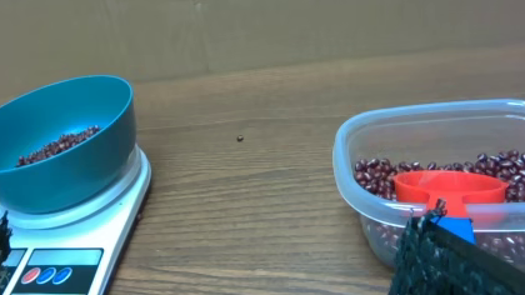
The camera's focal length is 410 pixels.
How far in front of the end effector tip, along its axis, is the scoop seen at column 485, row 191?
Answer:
About 12.8cm.
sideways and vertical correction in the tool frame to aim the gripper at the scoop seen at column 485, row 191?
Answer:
Right 17.1cm, down 8.9cm.
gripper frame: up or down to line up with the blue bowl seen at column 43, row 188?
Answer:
Down.
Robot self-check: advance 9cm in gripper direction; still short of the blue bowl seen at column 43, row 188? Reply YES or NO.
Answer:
YES.
